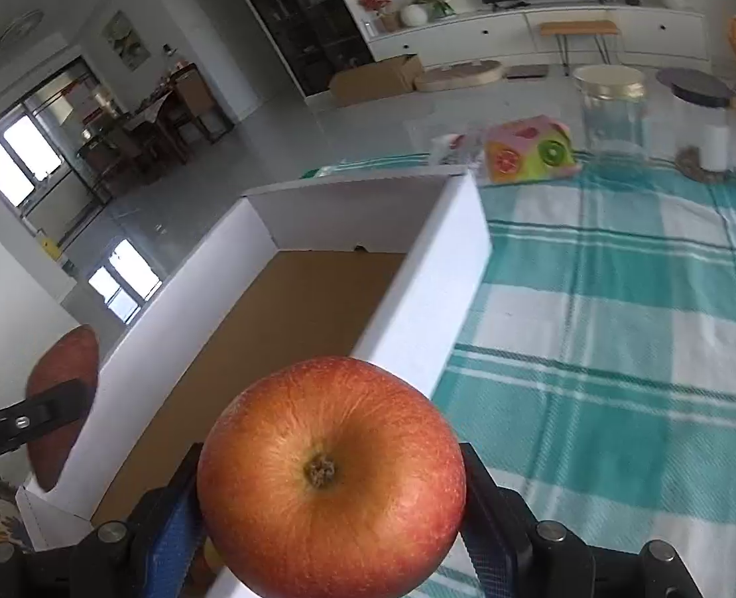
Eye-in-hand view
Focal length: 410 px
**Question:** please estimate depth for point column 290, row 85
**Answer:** 411 centimeters or so.

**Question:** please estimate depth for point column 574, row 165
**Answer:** 43 centimeters or so.

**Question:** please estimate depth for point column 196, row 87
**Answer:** 347 centimeters or so.

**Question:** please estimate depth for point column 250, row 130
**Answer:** 343 centimeters or so.

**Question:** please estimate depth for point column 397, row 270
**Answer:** 44 centimeters or so.

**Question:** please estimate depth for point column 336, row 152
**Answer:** 222 centimeters or so.

